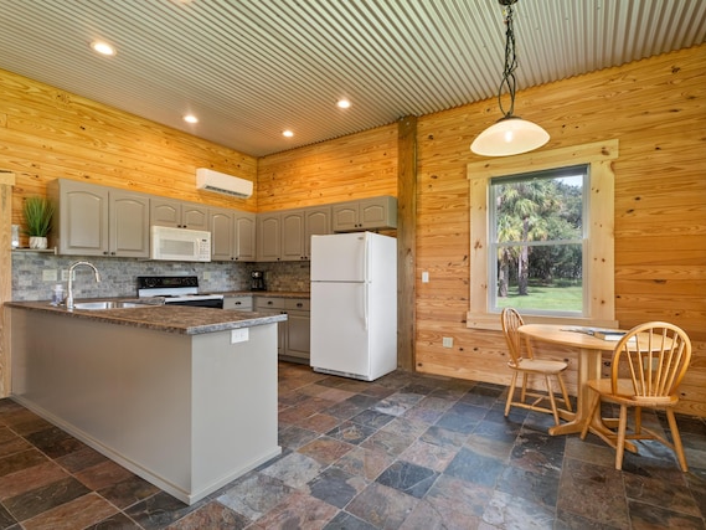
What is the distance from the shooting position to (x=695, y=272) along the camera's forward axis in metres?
2.82

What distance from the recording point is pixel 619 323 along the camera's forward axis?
3111mm

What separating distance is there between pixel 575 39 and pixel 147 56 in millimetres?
3513

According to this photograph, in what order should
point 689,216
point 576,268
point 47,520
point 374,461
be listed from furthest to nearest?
point 576,268
point 689,216
point 374,461
point 47,520

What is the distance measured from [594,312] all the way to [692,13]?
91.6 inches

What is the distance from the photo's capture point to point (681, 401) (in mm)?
2881

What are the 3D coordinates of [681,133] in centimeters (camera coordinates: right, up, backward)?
(270, 108, -289)

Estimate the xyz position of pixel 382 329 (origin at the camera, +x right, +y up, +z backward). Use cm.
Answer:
(34, -72, -401)

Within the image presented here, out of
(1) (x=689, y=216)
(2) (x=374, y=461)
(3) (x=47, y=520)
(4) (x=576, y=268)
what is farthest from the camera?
(4) (x=576, y=268)

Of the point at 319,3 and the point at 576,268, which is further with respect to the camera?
the point at 576,268

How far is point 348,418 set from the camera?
285 cm

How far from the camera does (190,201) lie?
4667mm

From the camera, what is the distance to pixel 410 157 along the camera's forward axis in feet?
13.9

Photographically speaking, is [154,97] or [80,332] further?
[154,97]

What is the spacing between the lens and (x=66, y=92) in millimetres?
3824

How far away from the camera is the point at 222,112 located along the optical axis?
13.8 feet

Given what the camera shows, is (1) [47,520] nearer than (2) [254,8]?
Yes

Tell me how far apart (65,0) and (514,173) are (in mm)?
3827

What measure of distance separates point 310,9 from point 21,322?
3.51 metres

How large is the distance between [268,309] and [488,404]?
2955 millimetres

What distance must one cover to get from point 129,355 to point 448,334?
300 centimetres

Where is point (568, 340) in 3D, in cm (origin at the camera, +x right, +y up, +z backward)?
(144, -50, -236)

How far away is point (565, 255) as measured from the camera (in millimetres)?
3427
